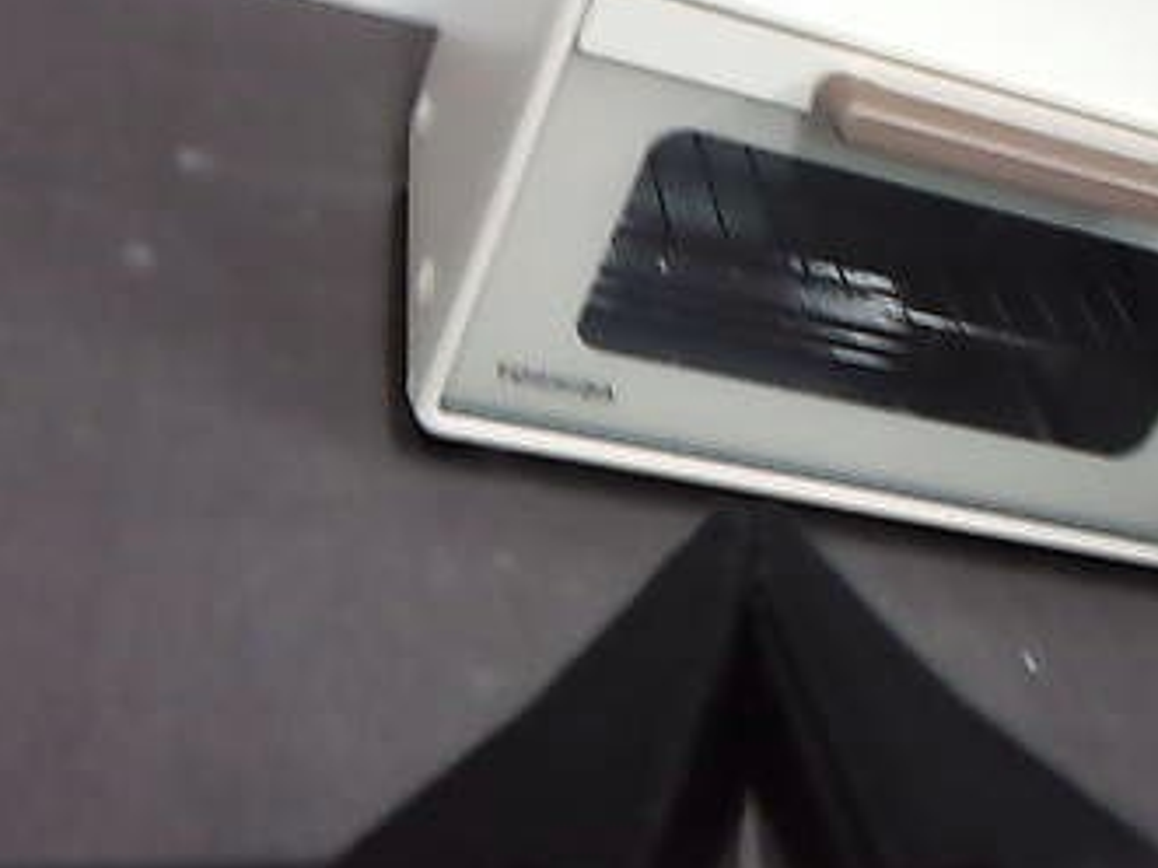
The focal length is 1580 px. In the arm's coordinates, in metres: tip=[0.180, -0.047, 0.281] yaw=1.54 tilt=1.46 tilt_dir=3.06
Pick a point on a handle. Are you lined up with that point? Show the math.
Handle: pixel (907, 131)
Where the gripper would land if lowered straight down: below the image
Gap right in the image ≈ 0.080 m
Gap up in the image ≈ 0.324 m
Image right, in the arm's axes = (cos(yaw), sin(yaw)) = (cos(1.54), sin(1.54)) = (0.031, 1.000)
Image up, in the arm's axes = (-sin(yaw), cos(yaw)) = (-1.000, 0.031)
Move = gap right * image right + gap up * image up = 0.080 * (0.031, 1.000) + 0.324 * (-1.000, 0.031) = (-0.322, 0.090) m
New position = tip + move = (0.180, -0.047) + (-0.322, 0.090) = (-0.142, 0.043) m
Distance to move = sqrt((-0.322)^2 + 0.090^2) = 0.334 m
Lined up (within 0.02 m)? 0.334 >= 0.02, so no
